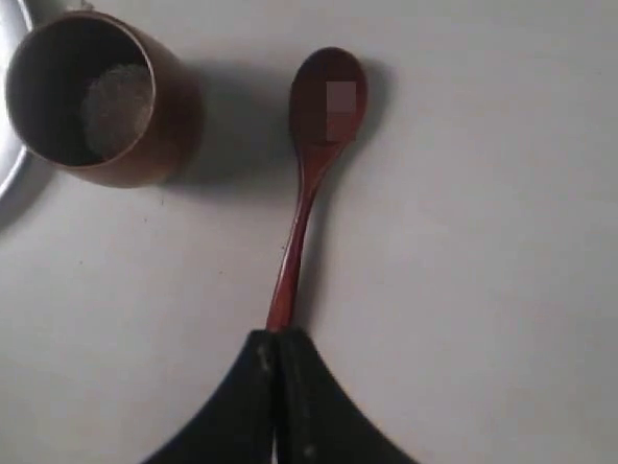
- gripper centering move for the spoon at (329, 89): right by 2.7 cm and up by 4.6 cm
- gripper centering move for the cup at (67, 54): left by 9.6 cm and up by 6.4 cm
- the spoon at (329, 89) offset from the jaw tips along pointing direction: 17.7 cm
